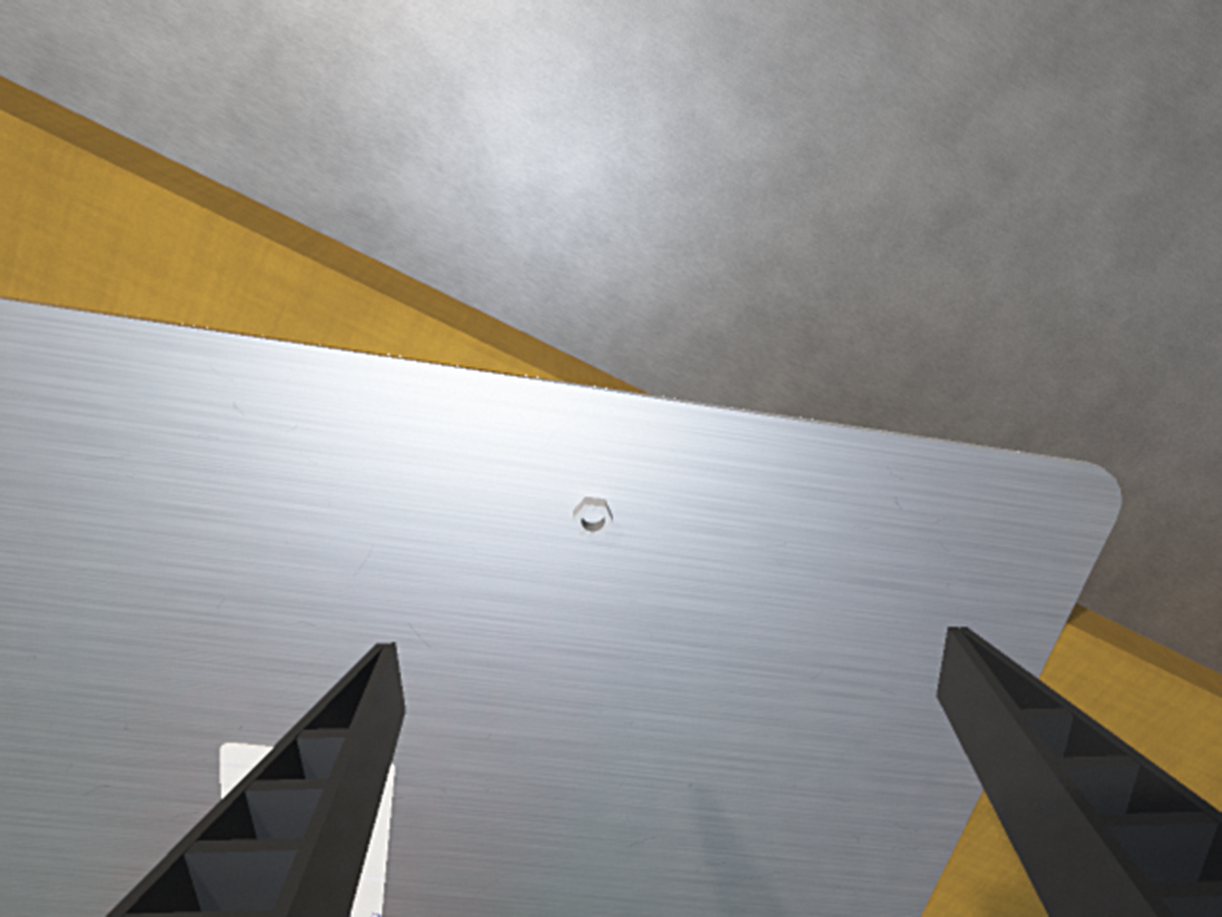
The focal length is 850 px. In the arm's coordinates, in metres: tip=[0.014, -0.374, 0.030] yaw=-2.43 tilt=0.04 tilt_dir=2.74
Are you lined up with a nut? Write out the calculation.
Nut: pixel (589, 526)
Spot straight below the gripper: (635, 425)
Offset right in the image ≈ -0.013 m
Offset up in the image ≈ -0.029 m
Image right, in the arm's axes = (cos(yaw), sin(yaw)) = (cos(-2.43), sin(-2.43)) = (-0.757, -0.653)
Image up, in the arm's axes = (-sin(yaw), cos(yaw)) = (0.653, -0.757)
Move = offset right · image right + offset up · image up = -0.013 · (-0.757, -0.653) + (-0.029) · (0.653, -0.757) = (-0.009, 0.030) m
Target = tip + move = (0.014, -0.374) + (-0.009, 0.030) = (0.005, -0.344) m
Distance to move = √((-0.009)² + 0.030²) = 0.031 m
Lined up (within 0.02 m)? 0.031 ≥ 0.02, so no
